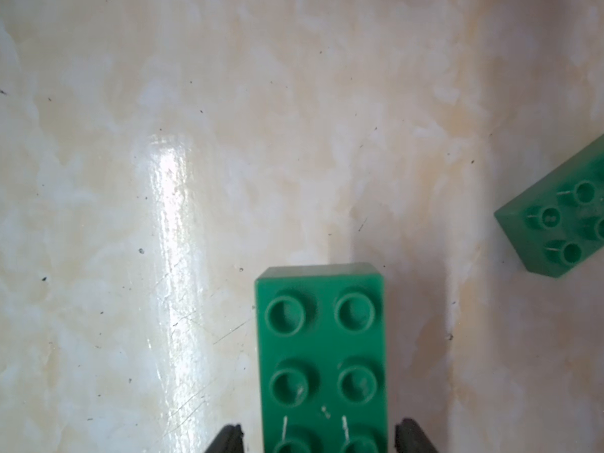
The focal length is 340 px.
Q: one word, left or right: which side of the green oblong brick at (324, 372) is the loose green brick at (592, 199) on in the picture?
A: right
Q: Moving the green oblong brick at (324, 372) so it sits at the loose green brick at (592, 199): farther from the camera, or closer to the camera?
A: farther
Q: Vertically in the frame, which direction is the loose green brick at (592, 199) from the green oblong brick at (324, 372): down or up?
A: up
